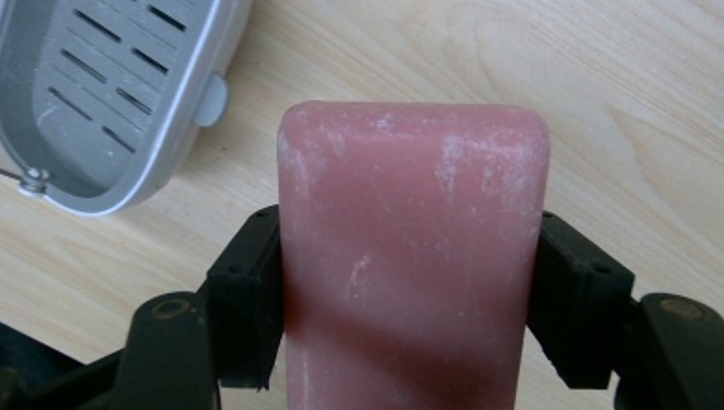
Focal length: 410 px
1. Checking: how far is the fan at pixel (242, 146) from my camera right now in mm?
No fan visible
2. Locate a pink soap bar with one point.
(411, 264)
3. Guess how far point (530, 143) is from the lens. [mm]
~68 mm
